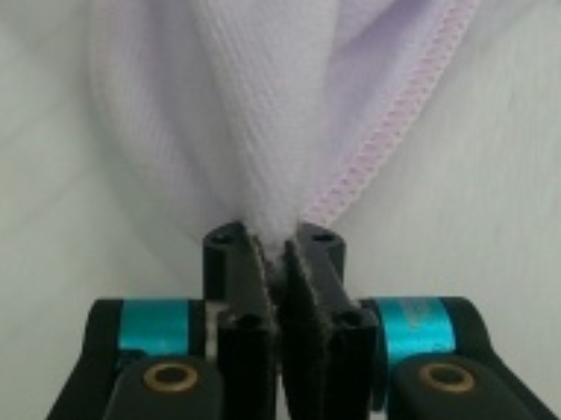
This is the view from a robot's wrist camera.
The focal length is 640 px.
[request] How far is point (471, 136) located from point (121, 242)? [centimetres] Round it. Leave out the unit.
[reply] 8
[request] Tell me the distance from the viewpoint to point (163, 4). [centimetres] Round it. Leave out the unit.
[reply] 16
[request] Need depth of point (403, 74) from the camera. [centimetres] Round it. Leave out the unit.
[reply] 14
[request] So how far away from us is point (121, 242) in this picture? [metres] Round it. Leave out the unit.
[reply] 0.13
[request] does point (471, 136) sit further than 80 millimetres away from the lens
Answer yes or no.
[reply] yes
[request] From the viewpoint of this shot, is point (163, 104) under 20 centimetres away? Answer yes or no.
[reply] yes
